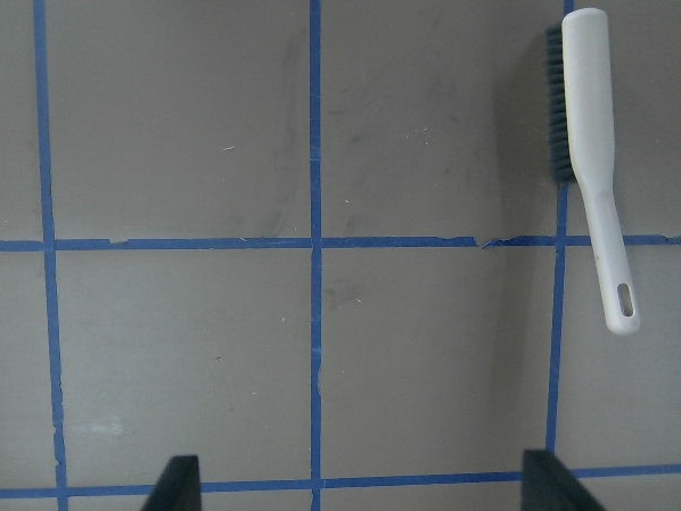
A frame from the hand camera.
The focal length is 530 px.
* **the brush handle at x=608, y=249 up/down offset (gripper frame):** 5 centimeters up
* **side offset the brush handle at x=608, y=249:** 23 centimeters to the right
* **fingertip plane to the brush handle at x=608, y=249:** 29 centimeters
